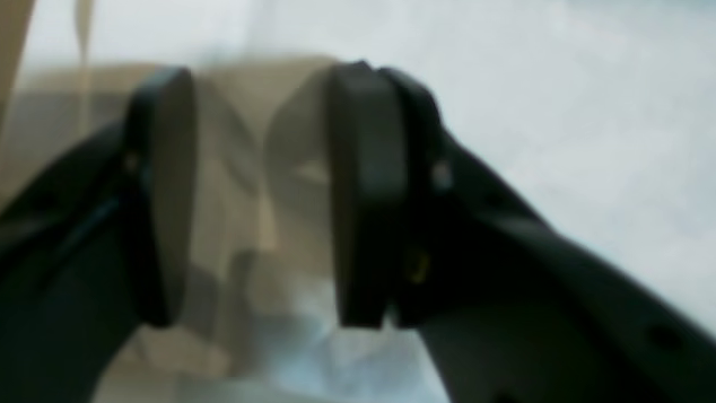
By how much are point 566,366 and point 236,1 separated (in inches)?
3.67

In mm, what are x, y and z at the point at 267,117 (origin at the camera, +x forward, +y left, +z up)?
(124, 19, 17)

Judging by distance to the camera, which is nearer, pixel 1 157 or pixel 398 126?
pixel 398 126

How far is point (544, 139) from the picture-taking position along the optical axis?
137mm

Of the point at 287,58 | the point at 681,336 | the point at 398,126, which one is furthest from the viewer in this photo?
the point at 287,58

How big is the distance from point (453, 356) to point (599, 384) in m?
0.029

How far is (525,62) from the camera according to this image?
0.132 m

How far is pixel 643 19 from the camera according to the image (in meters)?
0.130

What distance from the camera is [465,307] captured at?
0.088m

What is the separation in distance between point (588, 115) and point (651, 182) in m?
0.020

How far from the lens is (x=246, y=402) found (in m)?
0.148

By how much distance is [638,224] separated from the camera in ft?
0.466

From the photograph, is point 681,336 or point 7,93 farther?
point 7,93

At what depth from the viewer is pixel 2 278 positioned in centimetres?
6.4

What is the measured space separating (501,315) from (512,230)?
0.011m

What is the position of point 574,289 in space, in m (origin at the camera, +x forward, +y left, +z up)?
(0.069, -0.022, -0.009)

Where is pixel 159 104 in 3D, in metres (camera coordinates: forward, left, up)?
(0.094, 0.032, 0.015)

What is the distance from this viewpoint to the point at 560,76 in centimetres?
13.3

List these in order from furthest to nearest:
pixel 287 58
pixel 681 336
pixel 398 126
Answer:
1. pixel 287 58
2. pixel 398 126
3. pixel 681 336

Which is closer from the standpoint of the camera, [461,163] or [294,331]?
[461,163]

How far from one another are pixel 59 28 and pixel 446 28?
85mm

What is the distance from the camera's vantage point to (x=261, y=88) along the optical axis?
0.410 ft
